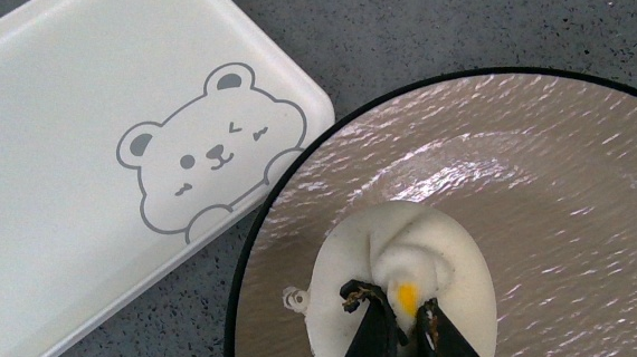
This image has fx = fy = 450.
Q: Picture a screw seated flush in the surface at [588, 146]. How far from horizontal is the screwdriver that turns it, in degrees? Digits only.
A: 55
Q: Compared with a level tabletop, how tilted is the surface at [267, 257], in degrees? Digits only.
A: 32
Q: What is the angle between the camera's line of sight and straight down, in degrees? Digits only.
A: 32
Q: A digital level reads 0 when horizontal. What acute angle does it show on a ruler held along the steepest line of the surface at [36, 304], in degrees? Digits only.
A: 1
